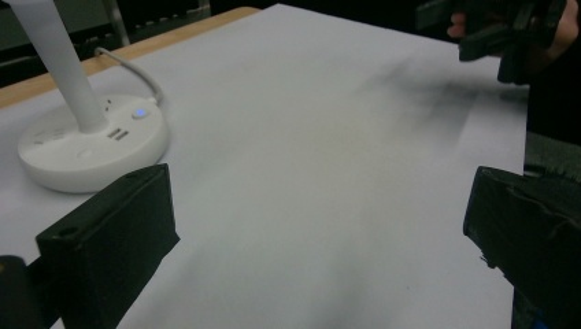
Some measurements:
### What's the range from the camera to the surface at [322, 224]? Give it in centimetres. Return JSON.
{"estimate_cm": 23.5}

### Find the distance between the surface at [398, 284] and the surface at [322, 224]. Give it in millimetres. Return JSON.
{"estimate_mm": 68}

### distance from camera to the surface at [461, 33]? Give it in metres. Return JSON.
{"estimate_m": 0.356}

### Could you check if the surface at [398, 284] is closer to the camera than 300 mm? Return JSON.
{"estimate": true}

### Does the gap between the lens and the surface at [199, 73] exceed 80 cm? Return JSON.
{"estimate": false}

